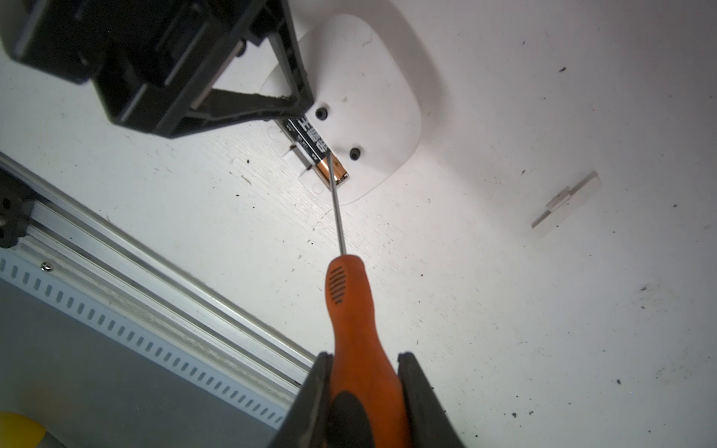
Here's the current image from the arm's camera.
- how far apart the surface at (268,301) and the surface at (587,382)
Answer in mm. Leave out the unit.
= 359
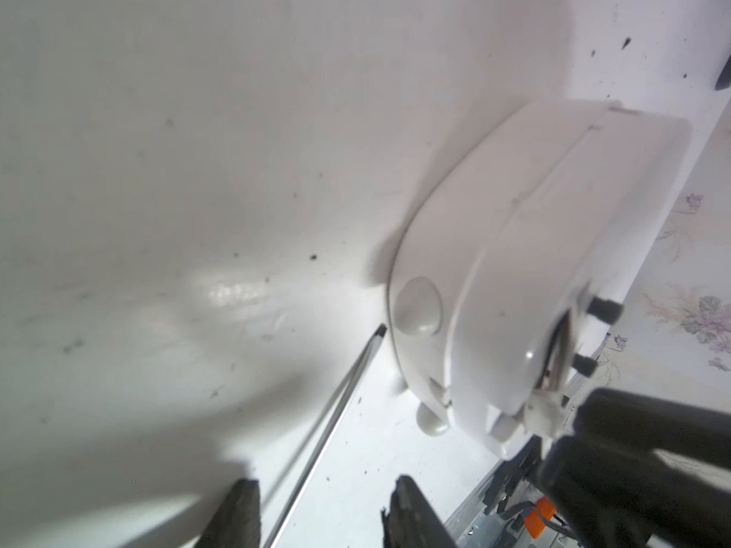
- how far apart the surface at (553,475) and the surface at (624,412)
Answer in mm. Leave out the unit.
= 23
